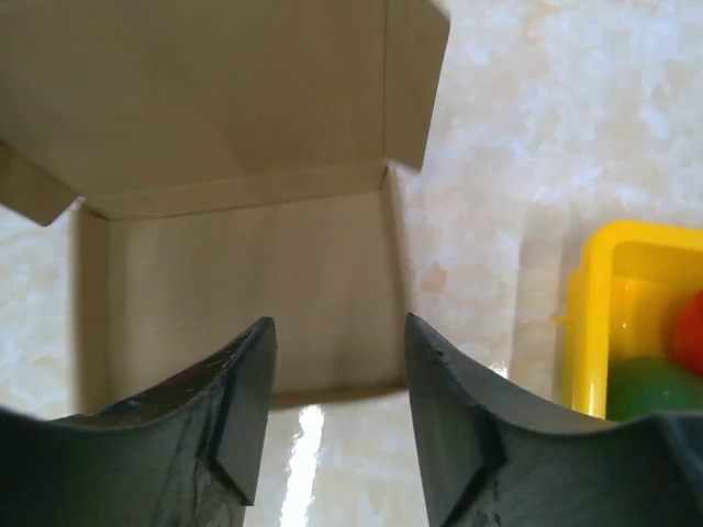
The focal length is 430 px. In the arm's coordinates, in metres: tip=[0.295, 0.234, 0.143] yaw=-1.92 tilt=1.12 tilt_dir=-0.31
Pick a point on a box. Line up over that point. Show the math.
Box: pixel (225, 134)
Where the gripper would land: (360, 348)
Offset right in the picture ≈ -0.066 m
Offset up in the picture ≈ 0.105 m
Picture right, in the arm's axes = (cos(yaw), sin(yaw)) = (cos(-1.92), sin(-1.92)) = (-0.342, -0.940)
Picture up, in the arm's axes = (-sin(yaw), cos(yaw)) = (0.940, -0.342)
Move = offset right × picture right + offset up × picture up = -0.066 × (-0.342, -0.940) + 0.105 × (0.940, -0.342) = (0.121, 0.026) m
Goal = tip + move = (0.295, 0.234) + (0.121, 0.026) = (0.416, 0.260) m
Distance to move = √(0.121² + 0.026²) = 0.124 m
Already lined up (within 0.02 m)? 0.124 ≥ 0.02, so no
